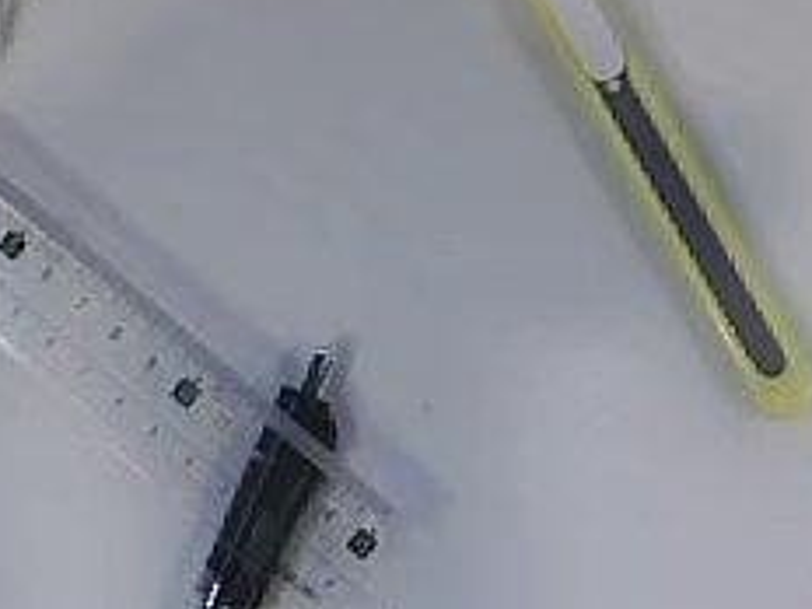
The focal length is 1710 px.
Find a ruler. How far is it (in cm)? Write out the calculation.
Pixel: (22, 274)
Edge pixels: (51, 383), (135, 285)
Span in pixels = sqrt((135 - 51)^2 + (383 - 285)^2) = 129 px
Actual span: about 2.8 cm
Depth = focal length * actual span / span in pixels = 1710 * 2.8 / 129 = 37.1 cm
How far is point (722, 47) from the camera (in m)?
0.37
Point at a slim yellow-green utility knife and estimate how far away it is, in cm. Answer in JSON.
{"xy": [666, 176], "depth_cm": 36.0}
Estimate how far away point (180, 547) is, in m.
0.37
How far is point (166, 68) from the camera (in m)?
0.38
